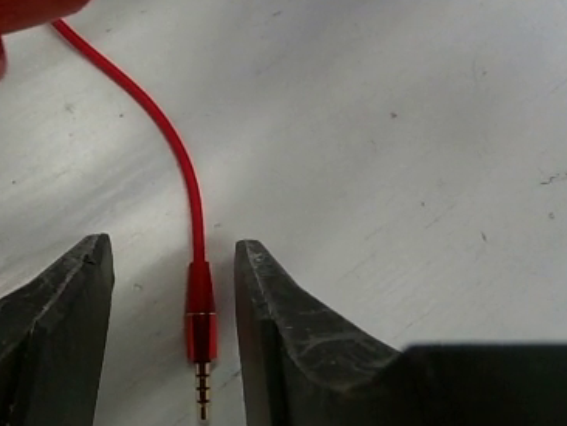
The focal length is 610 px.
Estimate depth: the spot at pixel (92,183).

152 mm.

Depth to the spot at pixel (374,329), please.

170 mm.

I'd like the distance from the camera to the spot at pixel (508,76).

200 mm.

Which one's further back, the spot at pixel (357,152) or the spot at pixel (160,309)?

The spot at pixel (357,152).

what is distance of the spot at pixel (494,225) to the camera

188 mm.

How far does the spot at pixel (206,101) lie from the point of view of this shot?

166 mm.

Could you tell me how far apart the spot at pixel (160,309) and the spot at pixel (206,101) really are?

57 mm.

